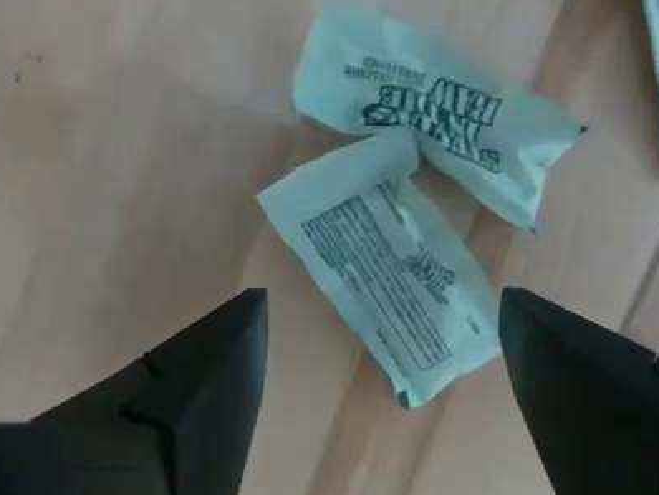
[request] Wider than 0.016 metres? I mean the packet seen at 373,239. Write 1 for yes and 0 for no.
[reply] 1
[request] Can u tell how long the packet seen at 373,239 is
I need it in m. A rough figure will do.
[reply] I'd guess 0.06 metres.
